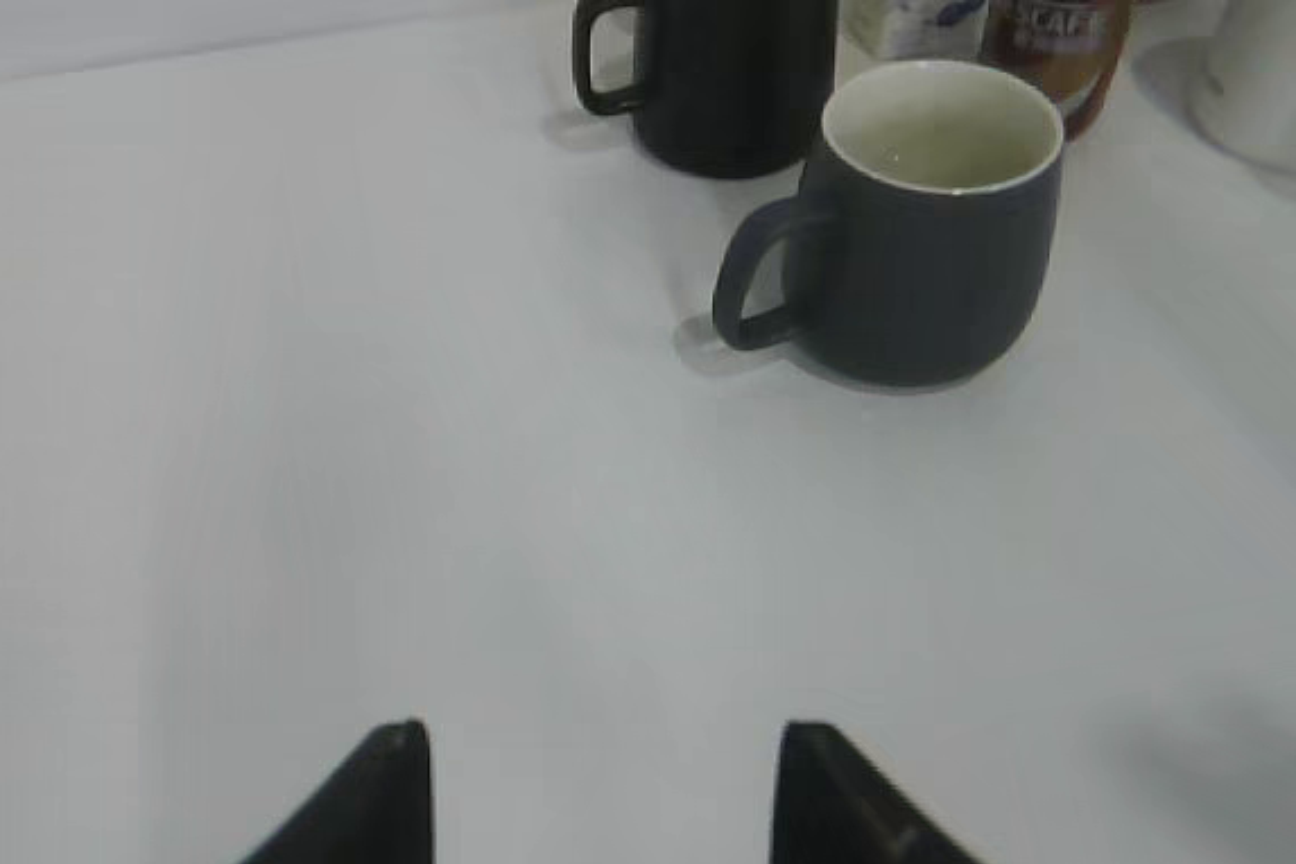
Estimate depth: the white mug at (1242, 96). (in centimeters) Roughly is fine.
Looks like 47 cm.
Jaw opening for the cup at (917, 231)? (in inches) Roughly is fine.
I'd say 3 in.
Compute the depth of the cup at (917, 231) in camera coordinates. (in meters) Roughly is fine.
I'd estimate 0.35 m.
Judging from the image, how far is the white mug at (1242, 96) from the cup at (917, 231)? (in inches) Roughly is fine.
Close to 9 in.
